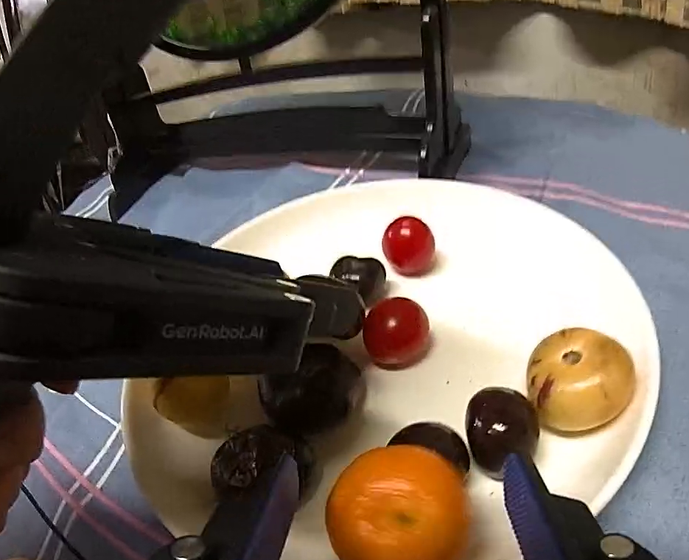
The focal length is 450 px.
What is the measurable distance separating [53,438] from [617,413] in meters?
0.304

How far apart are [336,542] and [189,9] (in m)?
0.426

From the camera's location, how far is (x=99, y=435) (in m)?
0.225

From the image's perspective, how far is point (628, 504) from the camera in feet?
0.439

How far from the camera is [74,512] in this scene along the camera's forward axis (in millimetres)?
186

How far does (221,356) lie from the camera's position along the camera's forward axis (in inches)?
3.89

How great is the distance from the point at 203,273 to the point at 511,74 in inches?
37.89

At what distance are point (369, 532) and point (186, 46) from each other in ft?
1.392

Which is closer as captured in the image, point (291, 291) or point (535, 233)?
point (291, 291)

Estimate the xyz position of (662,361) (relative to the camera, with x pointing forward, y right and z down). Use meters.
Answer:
(0.175, 0.151, 0.035)

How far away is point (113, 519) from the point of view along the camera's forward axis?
181 millimetres

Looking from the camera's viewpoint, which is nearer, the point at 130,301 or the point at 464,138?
the point at 130,301

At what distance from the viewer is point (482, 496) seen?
0.152m

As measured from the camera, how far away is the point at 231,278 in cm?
11.0

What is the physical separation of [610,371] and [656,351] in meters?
0.031

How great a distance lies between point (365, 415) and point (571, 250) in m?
0.140

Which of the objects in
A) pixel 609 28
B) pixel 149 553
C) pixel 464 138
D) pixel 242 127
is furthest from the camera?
pixel 609 28

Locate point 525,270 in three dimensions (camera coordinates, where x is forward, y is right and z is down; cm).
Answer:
(23.7, 9.9, -0.7)

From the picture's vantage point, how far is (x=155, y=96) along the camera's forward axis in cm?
43.1

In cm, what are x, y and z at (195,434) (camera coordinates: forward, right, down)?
(19.8, -7.2, 7.0)

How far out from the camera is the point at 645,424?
0.131 m

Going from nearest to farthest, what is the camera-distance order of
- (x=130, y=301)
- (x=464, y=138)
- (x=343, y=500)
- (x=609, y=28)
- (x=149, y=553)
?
(x=130, y=301), (x=343, y=500), (x=149, y=553), (x=464, y=138), (x=609, y=28)

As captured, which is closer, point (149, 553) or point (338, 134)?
point (149, 553)
